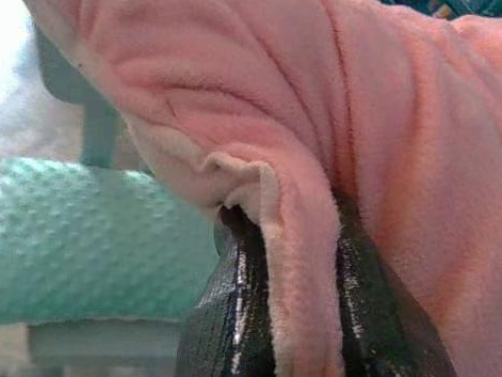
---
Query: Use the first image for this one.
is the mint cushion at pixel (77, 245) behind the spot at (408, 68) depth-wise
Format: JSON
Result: {"estimate": true}
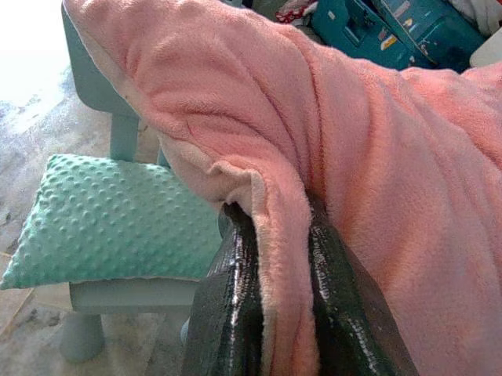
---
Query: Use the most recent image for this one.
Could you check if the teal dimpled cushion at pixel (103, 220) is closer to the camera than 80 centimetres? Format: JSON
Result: {"estimate": true}
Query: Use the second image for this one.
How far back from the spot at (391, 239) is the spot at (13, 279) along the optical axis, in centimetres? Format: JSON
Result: {"estimate_cm": 31.4}
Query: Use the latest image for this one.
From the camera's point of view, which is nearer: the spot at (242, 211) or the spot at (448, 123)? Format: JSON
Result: {"estimate": "spot at (242, 211)"}
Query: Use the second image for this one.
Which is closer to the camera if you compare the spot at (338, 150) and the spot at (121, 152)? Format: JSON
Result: {"estimate": "spot at (338, 150)"}
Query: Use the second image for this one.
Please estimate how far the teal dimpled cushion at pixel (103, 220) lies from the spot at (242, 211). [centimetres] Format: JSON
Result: {"estimate_cm": 44.1}
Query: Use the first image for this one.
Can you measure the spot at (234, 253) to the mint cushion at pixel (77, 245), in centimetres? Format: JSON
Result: {"estimate_cm": 46.6}
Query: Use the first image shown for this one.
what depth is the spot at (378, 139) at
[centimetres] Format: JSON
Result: {"estimate_cm": 9.7}
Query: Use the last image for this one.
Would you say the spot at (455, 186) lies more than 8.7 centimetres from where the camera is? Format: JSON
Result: {"estimate": true}
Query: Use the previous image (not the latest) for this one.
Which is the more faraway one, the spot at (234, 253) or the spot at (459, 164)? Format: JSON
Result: {"estimate": "spot at (459, 164)"}
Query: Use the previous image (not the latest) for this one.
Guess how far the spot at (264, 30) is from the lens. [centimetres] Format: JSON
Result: {"estimate_cm": 9.7}
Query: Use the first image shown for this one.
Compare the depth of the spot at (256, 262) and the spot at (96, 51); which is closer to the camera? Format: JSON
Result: {"estimate": "spot at (256, 262)"}
